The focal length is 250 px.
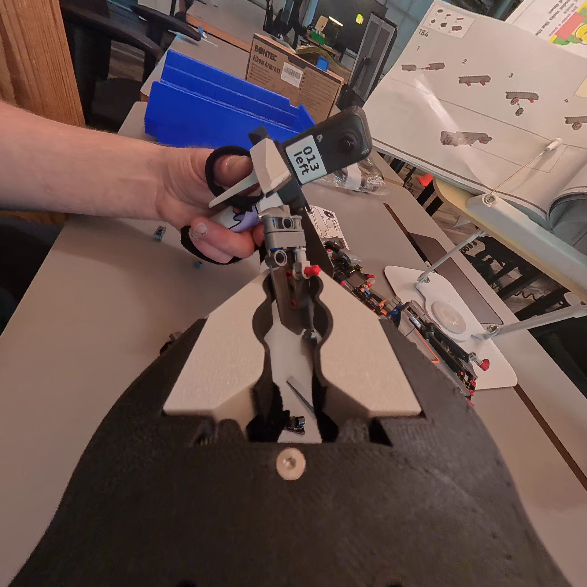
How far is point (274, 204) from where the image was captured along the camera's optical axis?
8.73 inches

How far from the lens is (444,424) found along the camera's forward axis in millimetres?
60

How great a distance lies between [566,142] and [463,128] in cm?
10.3

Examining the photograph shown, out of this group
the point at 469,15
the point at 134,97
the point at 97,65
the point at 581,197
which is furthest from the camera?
the point at 134,97

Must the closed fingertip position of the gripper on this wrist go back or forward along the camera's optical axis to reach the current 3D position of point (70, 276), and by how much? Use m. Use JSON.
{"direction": "forward", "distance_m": 0.080}

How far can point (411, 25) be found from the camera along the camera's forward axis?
497.8 centimetres

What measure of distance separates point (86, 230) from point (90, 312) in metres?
0.11

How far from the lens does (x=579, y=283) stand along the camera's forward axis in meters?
0.26

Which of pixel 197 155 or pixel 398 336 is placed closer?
pixel 398 336

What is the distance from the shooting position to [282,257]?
0.387 feet

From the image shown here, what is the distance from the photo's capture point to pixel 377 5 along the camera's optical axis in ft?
15.51

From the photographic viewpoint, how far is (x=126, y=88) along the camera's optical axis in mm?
934

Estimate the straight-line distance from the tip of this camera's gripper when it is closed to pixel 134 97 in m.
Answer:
1.20

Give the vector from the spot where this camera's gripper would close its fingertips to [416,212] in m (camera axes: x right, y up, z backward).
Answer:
(0.349, 0.216, -0.549)

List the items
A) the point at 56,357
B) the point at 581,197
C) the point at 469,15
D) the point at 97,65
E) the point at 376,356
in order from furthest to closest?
the point at 97,65 > the point at 469,15 > the point at 581,197 > the point at 56,357 > the point at 376,356

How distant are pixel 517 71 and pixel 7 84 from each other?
73.8 cm

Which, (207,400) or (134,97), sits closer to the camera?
(207,400)

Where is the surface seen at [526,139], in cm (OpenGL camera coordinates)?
(26.2, 17.4, -27.8)

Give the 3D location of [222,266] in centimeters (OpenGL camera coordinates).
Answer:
(-9.0, 3.4, -31.2)

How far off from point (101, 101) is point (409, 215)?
1026 millimetres

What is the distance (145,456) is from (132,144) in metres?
0.28

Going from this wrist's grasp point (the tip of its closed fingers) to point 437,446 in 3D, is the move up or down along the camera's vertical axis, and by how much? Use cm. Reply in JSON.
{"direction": "down", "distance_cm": 5.0}

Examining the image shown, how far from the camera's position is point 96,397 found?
0.18 metres

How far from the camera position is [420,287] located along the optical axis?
0.43 m

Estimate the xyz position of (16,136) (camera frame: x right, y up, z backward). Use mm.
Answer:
(-238, 135, -212)

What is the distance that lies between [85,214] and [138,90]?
108.3 centimetres

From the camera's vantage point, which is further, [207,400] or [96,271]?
[96,271]
